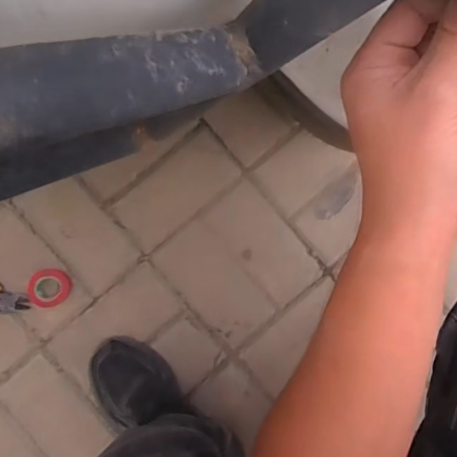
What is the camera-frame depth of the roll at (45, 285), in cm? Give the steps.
Opposite edges: (26, 287), (72, 287)
Real size parallel to the image plane ≈ 6.9 cm
Size in pixels = 72 − 26 = 46 px
Focal length ≈ 480 px
Depth = focal length × real size ÷ size in pixels = 480 × 6.9 ÷ 46 = 72.0 cm
